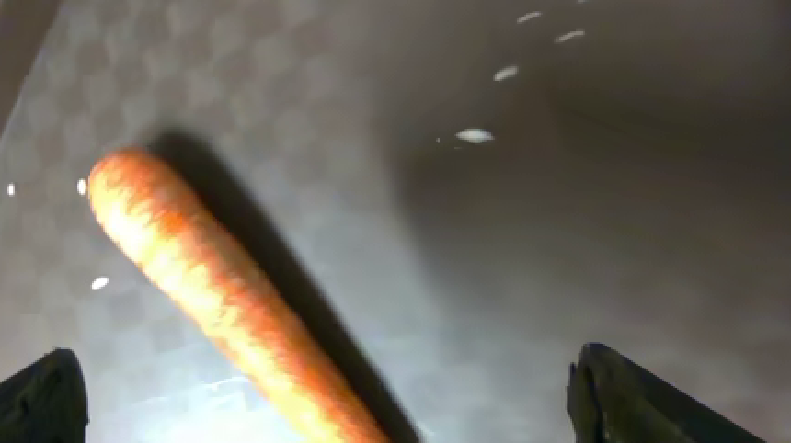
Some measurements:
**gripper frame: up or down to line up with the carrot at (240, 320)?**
down

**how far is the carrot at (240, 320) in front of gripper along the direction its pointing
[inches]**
approximately 2.3 inches

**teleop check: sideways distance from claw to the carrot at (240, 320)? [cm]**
left: 2.1 centimeters

